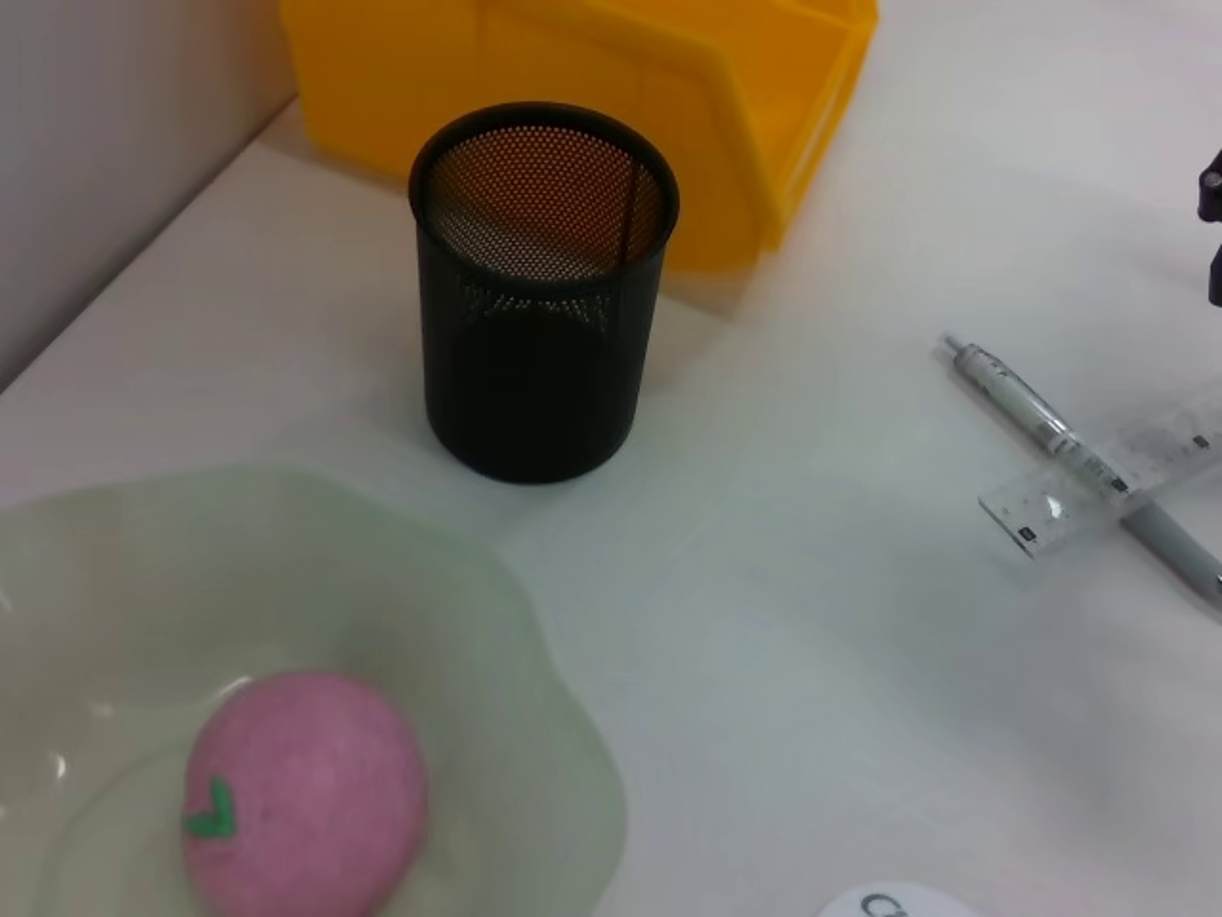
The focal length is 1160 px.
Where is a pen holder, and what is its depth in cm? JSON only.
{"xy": [545, 289], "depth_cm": 33.4}
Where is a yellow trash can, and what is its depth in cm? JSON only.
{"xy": [573, 75], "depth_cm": 41.3}
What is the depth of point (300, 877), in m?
0.288
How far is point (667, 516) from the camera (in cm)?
41.4
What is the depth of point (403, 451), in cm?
42.1
